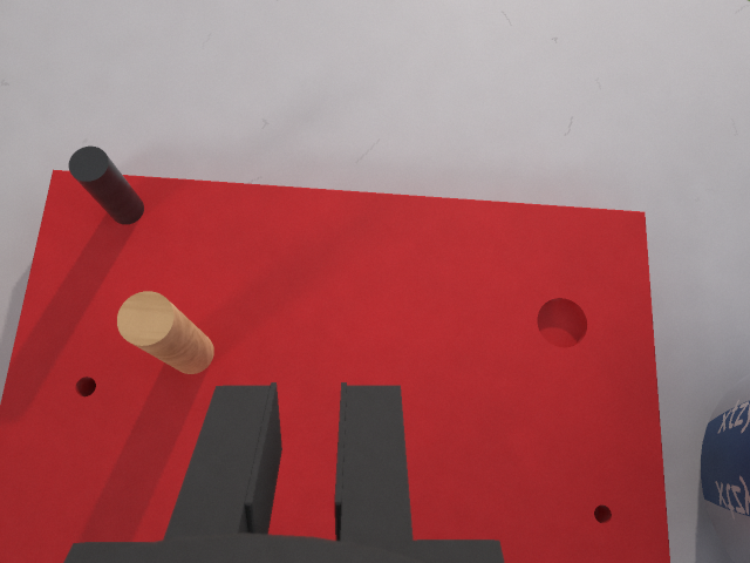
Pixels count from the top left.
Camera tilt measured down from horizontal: 73°
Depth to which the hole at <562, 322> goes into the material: 0.4 cm
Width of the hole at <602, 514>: 0.5 cm
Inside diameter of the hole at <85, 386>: 0.6 cm
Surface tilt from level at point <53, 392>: 0°
